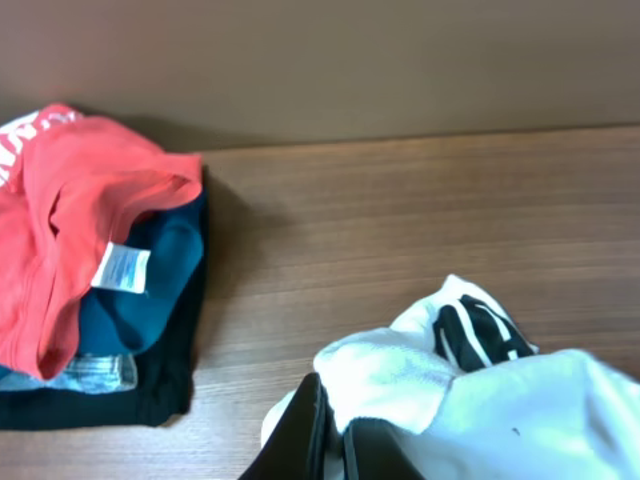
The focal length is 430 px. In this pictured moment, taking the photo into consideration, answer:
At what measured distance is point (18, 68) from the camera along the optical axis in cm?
40.0

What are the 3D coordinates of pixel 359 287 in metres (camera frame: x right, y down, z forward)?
(0.040, 0.047, 0.433)

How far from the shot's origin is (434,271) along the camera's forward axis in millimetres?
431

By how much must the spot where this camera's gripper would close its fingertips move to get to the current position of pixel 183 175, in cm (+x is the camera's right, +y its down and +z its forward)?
(-10.9, -8.4, 24.5)

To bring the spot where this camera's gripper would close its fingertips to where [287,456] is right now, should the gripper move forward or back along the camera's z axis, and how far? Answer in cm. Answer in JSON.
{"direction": "back", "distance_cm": 3.5}

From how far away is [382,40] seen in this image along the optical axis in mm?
367

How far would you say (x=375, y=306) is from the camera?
424 mm

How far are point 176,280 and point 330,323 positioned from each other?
0.148 meters

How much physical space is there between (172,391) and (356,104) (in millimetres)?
329

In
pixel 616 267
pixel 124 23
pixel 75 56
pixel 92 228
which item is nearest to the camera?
pixel 92 228

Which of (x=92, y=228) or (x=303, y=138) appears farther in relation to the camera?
(x=303, y=138)

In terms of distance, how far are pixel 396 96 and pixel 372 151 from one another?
0.249 ft

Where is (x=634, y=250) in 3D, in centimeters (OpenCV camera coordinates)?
(31.5, 1.0, 41.7)

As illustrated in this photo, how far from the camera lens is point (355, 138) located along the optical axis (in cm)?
50.0

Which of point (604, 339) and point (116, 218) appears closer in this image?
point (116, 218)

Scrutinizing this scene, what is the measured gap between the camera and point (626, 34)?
0.358 m

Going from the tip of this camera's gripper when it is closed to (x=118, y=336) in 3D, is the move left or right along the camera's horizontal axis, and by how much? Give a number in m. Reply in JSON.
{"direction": "left", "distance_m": 0.161}

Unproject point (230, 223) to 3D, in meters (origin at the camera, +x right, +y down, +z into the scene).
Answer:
(-0.098, -0.018, 0.477)

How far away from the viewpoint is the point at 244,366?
1.360ft

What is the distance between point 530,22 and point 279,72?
0.720 ft

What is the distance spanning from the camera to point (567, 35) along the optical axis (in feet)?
1.181

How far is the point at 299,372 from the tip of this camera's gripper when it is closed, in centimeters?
32.4

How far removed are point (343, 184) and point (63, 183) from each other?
26.7cm

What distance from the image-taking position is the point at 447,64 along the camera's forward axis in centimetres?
39.4

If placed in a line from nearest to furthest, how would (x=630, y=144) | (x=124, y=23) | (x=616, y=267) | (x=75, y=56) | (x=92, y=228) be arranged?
1. (x=92, y=228)
2. (x=124, y=23)
3. (x=75, y=56)
4. (x=616, y=267)
5. (x=630, y=144)

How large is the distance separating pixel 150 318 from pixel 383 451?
0.335m
